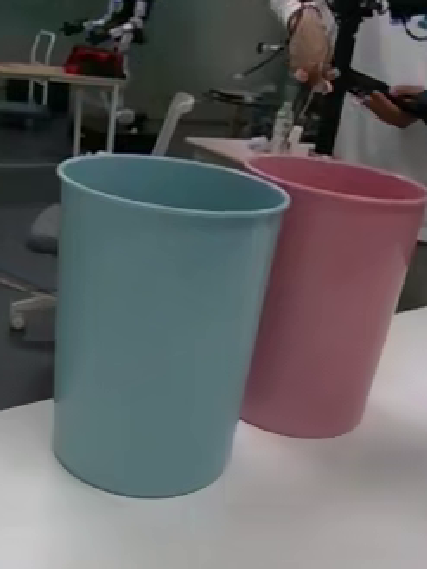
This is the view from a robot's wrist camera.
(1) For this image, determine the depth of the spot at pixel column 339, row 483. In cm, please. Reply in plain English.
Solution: The spot at pixel column 339, row 483 sits about 50.0 cm away.
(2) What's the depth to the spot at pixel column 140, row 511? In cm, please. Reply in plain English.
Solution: Looks like 43.1 cm.
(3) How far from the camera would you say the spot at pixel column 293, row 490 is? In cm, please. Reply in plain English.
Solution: It's 48.3 cm away.
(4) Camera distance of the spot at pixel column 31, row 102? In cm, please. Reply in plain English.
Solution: Close to 491.4 cm.
